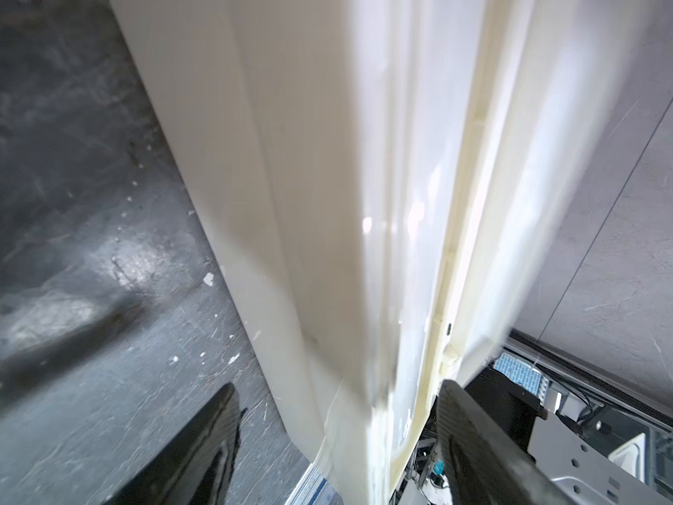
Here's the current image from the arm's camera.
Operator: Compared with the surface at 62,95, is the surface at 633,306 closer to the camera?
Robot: No
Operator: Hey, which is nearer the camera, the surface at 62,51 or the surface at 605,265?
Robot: surface at 62,51
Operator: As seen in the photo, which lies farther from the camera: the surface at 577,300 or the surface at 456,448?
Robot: surface at 577,300
